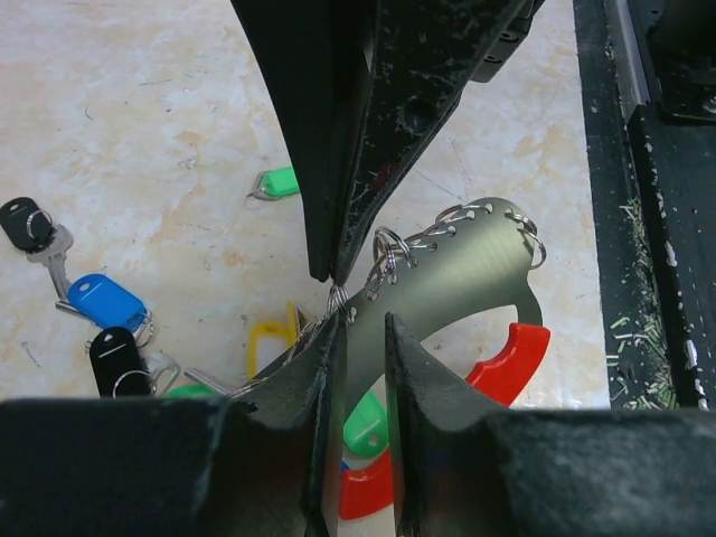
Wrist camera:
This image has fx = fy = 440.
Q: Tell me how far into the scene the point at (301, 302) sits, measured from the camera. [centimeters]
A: ~23.6 centimeters
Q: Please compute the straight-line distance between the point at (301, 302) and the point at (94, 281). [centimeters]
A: ~11.5 centimeters
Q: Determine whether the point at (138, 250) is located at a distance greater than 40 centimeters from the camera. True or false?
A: False
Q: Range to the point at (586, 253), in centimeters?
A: ~25.9 centimeters
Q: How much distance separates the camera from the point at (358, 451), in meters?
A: ~0.188 meters
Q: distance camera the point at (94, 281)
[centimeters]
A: ~23.7 centimeters
